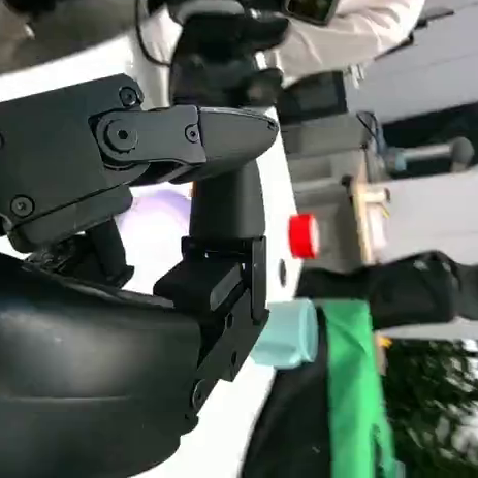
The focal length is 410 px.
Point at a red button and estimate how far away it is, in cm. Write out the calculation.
Position in the image: (303, 235)
Opposite edges: (301, 213), (305, 259)
Span in pixels = √((305 - 301)² + (259 - 213)²) = 46 px
True span ≈ 9.3 cm
Depth = focal length · true span / span in pixels = 410 · 9.3 / 46 = 82.9 cm
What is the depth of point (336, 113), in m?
1.08
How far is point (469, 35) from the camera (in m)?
2.19
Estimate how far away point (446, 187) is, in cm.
179.8
